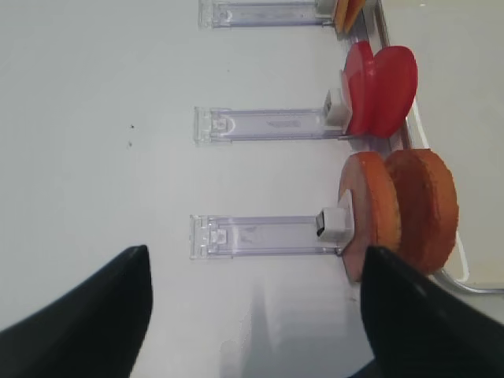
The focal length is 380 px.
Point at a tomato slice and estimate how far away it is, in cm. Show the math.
Position in the image: (396, 67)
Endpoints: (391, 134), (397, 46)
Size in pixels = sqrt((397 - 391)^2 + (134 - 46)^2) = 88 px
Real size: about 7.4 cm
Distance from the camera = focal length * real size / size in pixels = 380 * 7.4 / 88 = 32.0 cm
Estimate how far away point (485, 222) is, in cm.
33.9
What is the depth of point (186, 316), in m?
0.306
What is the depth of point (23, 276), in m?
0.318
